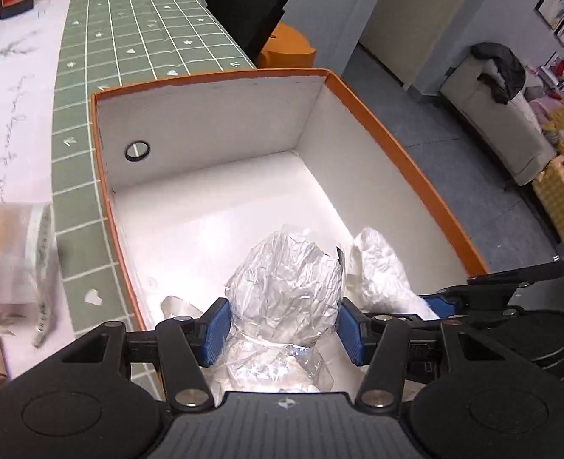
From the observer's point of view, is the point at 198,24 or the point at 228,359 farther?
the point at 198,24

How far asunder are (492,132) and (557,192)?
674 millimetres

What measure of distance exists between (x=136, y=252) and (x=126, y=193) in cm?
6.1

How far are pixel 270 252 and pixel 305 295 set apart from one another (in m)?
0.024

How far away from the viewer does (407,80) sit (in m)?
2.137

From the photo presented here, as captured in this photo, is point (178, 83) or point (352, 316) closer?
point (352, 316)

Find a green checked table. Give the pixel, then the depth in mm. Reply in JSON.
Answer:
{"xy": [136, 34], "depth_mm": 422}

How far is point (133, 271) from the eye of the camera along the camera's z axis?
23.5 cm

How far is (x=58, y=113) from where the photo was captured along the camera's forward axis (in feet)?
0.972

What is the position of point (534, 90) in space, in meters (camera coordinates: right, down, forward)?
(2.464, -1.352, 2.131)

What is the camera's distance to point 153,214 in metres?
0.266

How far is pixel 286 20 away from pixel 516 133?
5.551ft

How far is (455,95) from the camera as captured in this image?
2.008 metres

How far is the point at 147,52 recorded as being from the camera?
15.58 inches

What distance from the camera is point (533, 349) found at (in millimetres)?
84

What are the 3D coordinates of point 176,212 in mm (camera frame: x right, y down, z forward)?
(-94, -15, 274)

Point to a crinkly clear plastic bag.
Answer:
[284, 286]

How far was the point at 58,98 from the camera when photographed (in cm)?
30.8

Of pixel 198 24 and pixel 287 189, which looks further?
pixel 198 24
